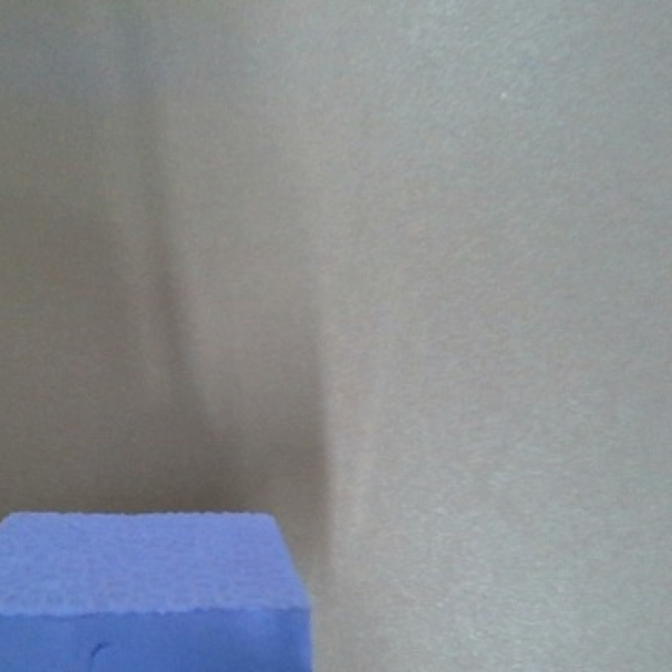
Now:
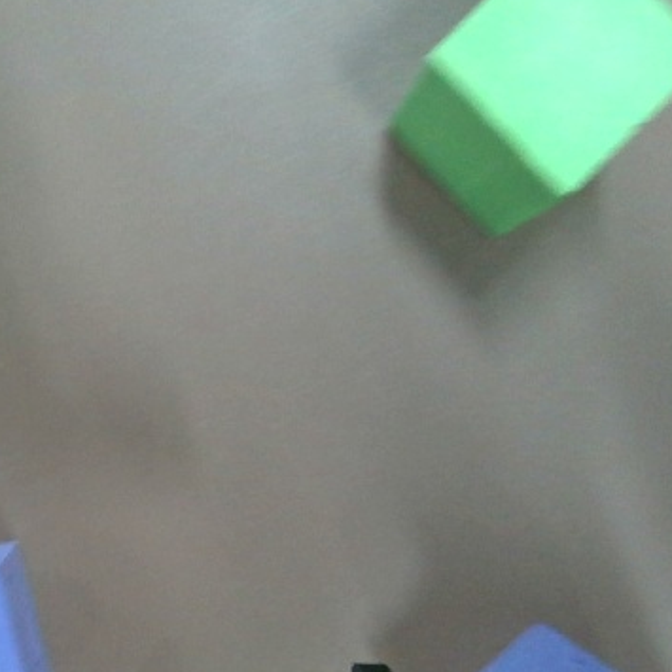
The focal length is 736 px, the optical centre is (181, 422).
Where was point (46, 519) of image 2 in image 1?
[274, 505]
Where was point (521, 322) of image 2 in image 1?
out of view
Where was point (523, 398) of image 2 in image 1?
out of view
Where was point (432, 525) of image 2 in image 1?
out of view
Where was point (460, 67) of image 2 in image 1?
out of view
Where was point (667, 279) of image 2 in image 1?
out of view
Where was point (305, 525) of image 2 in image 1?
out of view
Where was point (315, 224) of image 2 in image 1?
out of view
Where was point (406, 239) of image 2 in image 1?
out of view
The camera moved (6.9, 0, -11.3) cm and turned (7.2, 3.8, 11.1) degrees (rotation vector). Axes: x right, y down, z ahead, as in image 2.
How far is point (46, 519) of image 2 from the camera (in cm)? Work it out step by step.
Match in image 1: (274, 505)
Lens distortion: small
With the camera's turn undone = (274, 505) rotated by (-7.2, -3.8, -11.1) degrees = (250, 584)
Disparity in x = 250 - 46 = 204 px
Pixels from centre = 250 - 181 = 69 px
Depth = (focal length × move right - pixels from centre × move ahead) / disparity = (736 × 6.9 - 69 × (-11.3)) / 204 = (5078.4 - (-779.7)) / 204 = 5858.1 / 204 = 28.7 cm
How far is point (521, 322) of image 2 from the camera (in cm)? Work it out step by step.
Match in image 1: out of view, so can't triangulate
Depth by eye ≈ 27.7 cm
